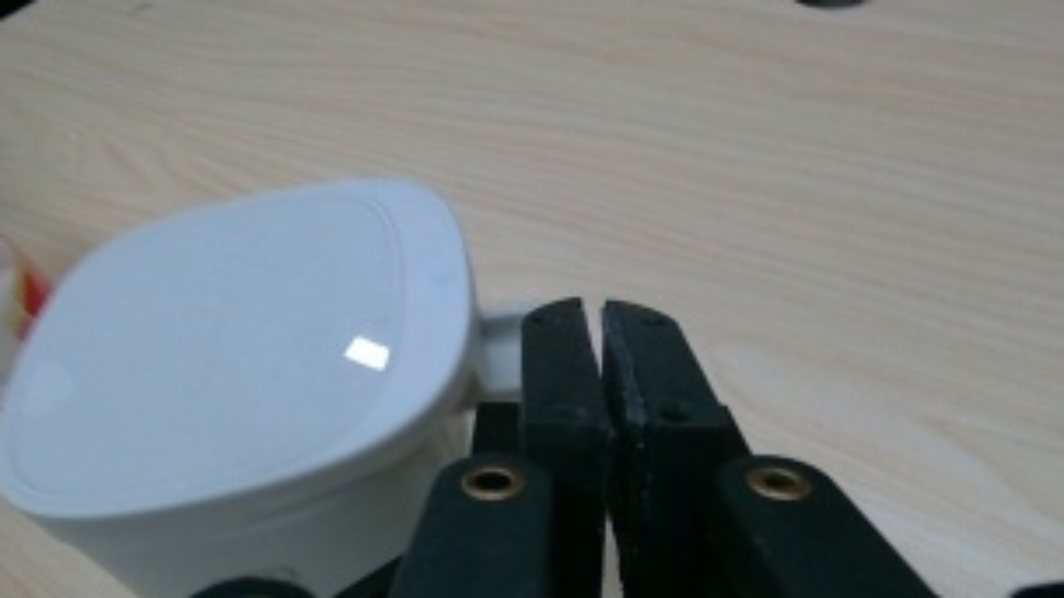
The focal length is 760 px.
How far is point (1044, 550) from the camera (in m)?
0.200
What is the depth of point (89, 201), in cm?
38.1
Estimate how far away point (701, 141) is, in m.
0.335
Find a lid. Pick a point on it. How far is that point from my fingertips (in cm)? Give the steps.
Where the fingertips would meet: pixel (587, 358), depth ~ 11.2 cm
Lid: pixel (243, 361), depth ~ 13.5 cm
Ahead = object depth - fingertip depth = 13.5 - 11.2 = 2.3 cm
Right of the fingertips ~ -5.9 cm
Down from the fingertips ~ 0.2 cm
Distance = sqrt(ahead**2 + right**2 + down**2) = sqrt(2.3**2 + (-5.9)**2 + 0.2**2) = 6.3 cm
